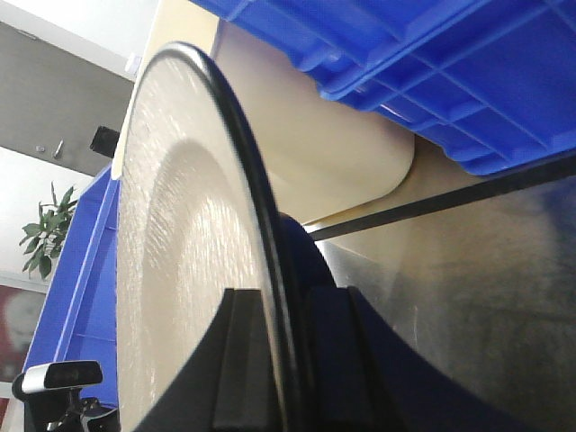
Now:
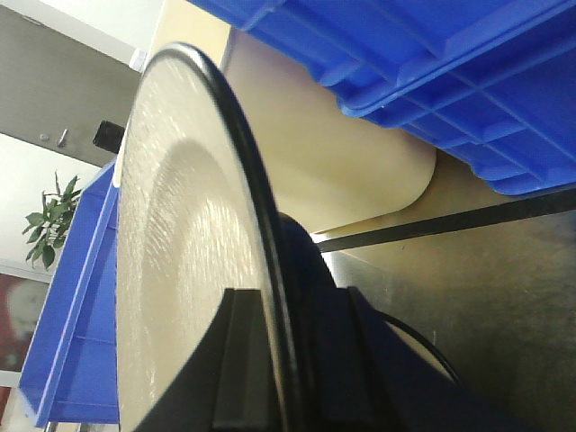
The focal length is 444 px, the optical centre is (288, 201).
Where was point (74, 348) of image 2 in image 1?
[74, 345]
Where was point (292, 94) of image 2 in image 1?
[277, 85]
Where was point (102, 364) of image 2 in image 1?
[101, 360]
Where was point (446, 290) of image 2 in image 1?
[426, 267]
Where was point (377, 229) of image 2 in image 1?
[364, 215]
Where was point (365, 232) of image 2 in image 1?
[353, 219]
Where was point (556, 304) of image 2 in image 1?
[524, 272]
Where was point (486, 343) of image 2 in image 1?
[462, 312]
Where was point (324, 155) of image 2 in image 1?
[309, 143]
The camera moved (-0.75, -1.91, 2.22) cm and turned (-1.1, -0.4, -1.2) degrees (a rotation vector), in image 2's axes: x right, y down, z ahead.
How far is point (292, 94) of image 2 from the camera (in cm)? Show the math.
Same point in image 1: (277, 85)
Lens distortion: small
With the camera's turn undone = (277, 85) rotated by (1.1, 0.4, 1.2) degrees = (283, 76)
Parallax in y = 76 - 94 = -18 px
Pixels from centre = 76 - 201 = -125 px
Depth = (focal length · move down - pixels from centre · move ahead) / parallax = (444 · (-1.91) - (-125) · 2.22) / (-18) = (-848.04 - (-277.5)) / (-18) = -570.54 / (-18) = 31.7 cm
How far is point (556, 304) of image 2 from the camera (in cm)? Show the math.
Same point in image 1: (524, 272)
Lens distortion: small
With the camera's turn undone = (524, 272) rotated by (1.1, 0.4, 1.2) degrees = (526, 268)
Parallax in y = 268 - 304 = -36 px
Pixels from centre = 268 - 201 = 67 px
Depth = (focal length · move down - pixels from centre · move ahead) / parallax = (444 · (-1.91) - 67 · 2.22) / (-36) = (-848.04 - 148.74) / (-36) = -996.78 / (-36) = 27.7 cm
